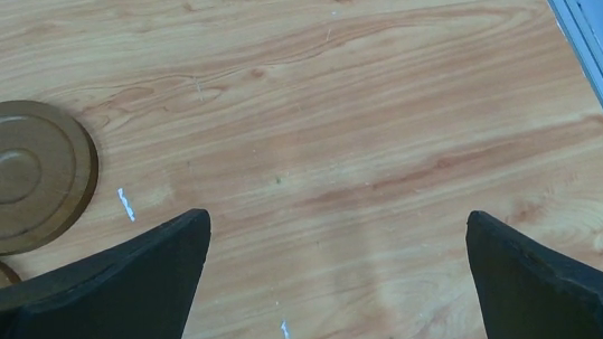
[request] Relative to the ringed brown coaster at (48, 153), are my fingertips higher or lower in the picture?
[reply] lower
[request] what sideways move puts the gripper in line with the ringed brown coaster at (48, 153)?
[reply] 0.208m to the left
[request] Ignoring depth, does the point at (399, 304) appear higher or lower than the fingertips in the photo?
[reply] lower
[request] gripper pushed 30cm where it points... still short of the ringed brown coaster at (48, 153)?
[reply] no
